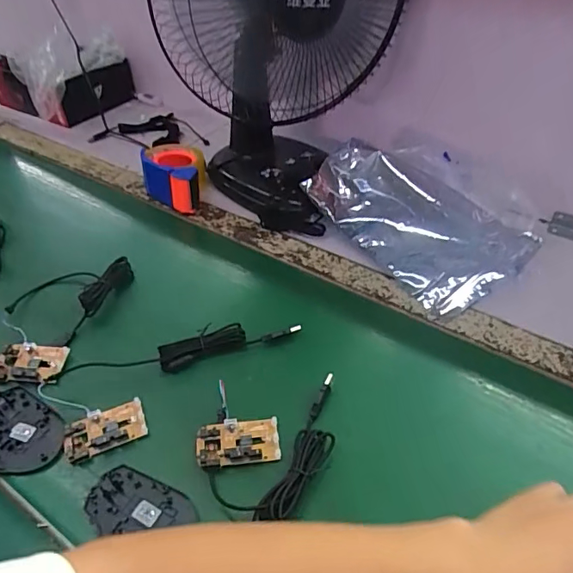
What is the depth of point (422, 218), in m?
0.65
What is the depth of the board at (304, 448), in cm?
47.2
